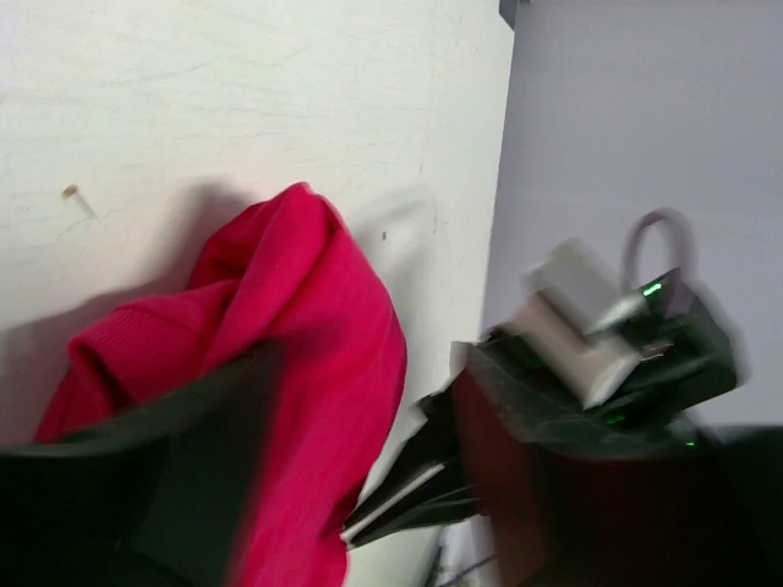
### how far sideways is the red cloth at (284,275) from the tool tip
Left 2 cm

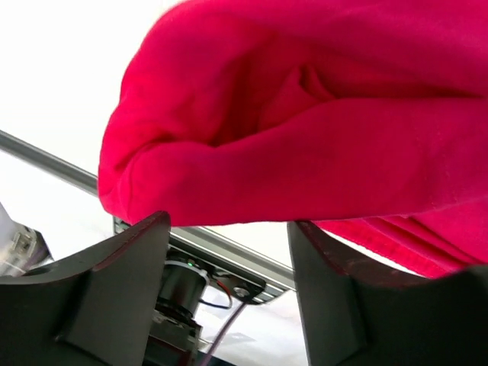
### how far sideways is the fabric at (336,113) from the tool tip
Right 5 cm

